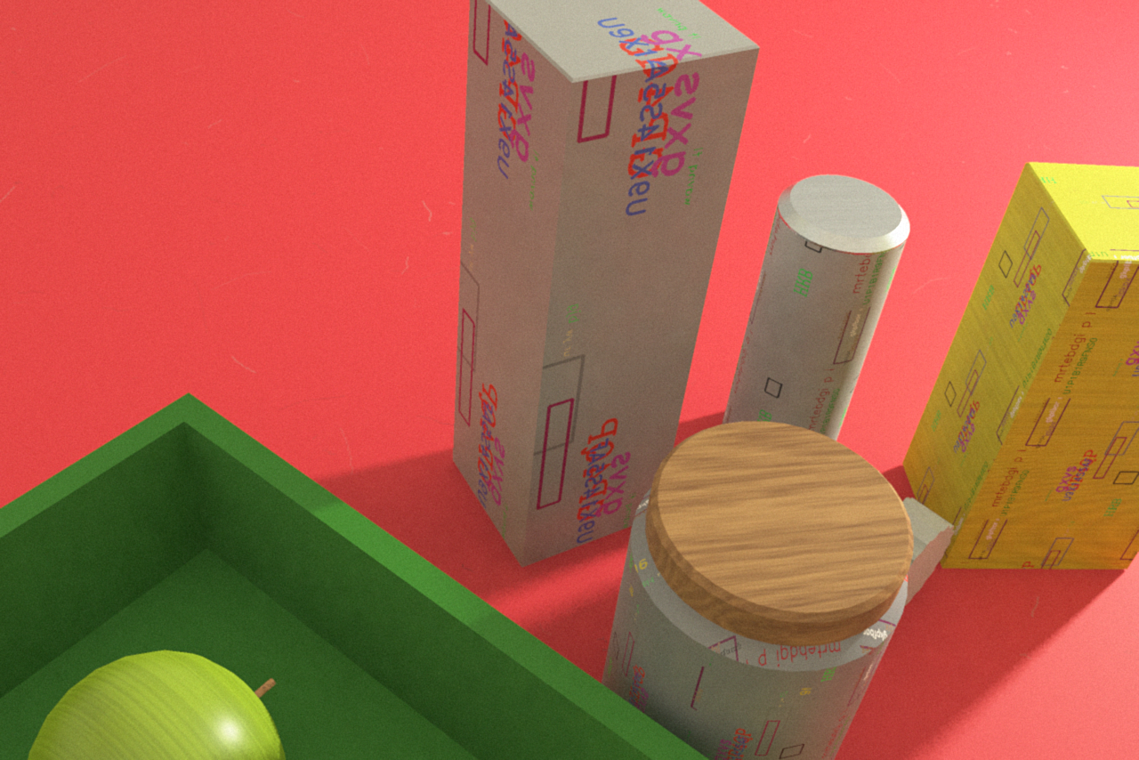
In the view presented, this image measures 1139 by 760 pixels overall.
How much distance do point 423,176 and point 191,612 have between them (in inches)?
12.96

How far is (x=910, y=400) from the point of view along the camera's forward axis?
1.923ft

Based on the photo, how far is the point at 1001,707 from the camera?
1.495 feet

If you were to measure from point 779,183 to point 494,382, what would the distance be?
1.114 feet

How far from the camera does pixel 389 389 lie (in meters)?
0.557

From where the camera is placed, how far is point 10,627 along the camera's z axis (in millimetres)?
403

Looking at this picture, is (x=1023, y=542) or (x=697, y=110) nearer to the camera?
(x=697, y=110)

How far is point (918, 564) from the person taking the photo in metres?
0.461

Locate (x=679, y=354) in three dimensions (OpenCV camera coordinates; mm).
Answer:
(42, -10, 445)

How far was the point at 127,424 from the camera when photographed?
524 mm

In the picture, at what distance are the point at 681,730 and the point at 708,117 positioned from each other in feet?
0.633

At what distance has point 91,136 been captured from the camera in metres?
0.695

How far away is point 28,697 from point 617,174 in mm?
278

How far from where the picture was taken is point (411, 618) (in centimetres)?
39.2

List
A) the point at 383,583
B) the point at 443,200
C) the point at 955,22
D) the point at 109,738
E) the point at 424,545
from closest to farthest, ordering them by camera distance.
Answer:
the point at 109,738 < the point at 383,583 < the point at 424,545 < the point at 443,200 < the point at 955,22

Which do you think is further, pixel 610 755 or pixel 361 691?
pixel 361 691

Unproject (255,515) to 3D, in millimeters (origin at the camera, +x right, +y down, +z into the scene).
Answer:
(-115, 50, 428)
